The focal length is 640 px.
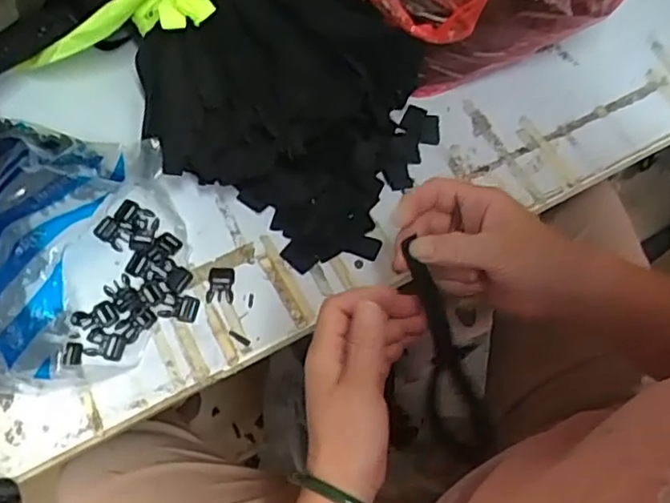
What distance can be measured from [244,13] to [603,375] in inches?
17.32

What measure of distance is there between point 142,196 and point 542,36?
0.379m

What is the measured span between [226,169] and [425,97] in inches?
8.31

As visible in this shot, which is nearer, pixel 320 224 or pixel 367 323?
pixel 367 323

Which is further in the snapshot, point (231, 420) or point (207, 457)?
point (231, 420)

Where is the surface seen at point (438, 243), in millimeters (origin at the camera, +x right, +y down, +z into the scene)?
(69, -6, 424)

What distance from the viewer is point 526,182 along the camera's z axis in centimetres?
58.0

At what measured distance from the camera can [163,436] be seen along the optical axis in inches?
25.49

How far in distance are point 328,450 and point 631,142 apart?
1.354ft

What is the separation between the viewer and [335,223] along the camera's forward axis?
562 millimetres

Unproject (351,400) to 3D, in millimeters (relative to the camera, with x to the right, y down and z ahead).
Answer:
(10, 90, 384)

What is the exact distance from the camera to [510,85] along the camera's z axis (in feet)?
2.060

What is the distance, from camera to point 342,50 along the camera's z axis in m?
0.550

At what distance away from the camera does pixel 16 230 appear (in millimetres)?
455

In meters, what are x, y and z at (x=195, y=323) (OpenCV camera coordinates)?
(-0.116, 0.060, 0.534)

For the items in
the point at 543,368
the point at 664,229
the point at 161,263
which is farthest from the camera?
the point at 664,229

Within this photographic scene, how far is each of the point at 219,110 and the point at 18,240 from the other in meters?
0.180

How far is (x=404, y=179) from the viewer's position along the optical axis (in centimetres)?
58.0

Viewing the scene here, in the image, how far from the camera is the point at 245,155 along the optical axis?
0.518m

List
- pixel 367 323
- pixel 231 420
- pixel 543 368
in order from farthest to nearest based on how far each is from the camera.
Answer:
pixel 231 420 > pixel 543 368 > pixel 367 323

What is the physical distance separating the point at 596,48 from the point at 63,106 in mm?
532

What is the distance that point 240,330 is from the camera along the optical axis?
0.530 metres

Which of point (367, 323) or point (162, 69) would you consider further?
point (162, 69)
